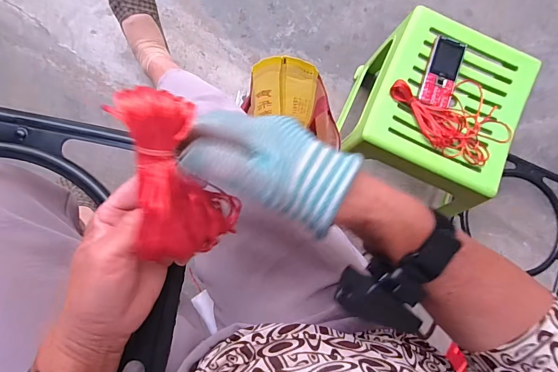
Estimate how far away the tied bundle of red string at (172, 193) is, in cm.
24.1
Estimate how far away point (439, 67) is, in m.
0.60
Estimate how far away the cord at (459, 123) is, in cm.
60.2
